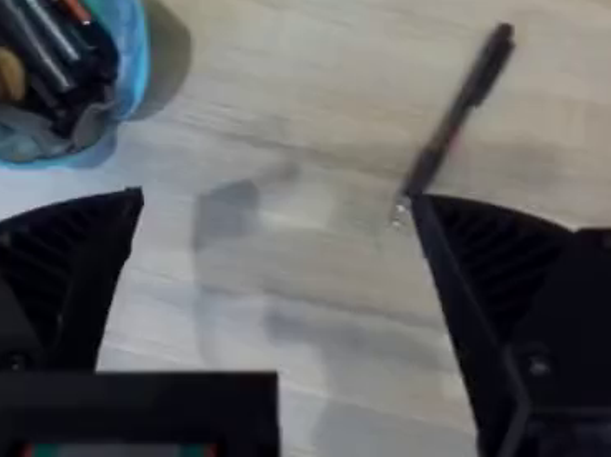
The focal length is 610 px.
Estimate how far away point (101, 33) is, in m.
0.36
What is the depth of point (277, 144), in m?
0.39
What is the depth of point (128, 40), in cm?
32.5
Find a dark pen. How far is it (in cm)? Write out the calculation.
Position in the image: (497, 50)
Edges: (394, 222), (512, 26)
Apparent size = sqrt((512 - 394)^2 + (222 - 26)^2) = 229 px
Physical size ≈ 14.6 cm
Depth = focal length * physical size / apparent size = 610 * 14.6 / 229 = 38.9 cm
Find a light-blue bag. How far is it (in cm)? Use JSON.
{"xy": [4, 136], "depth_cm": 32.7}
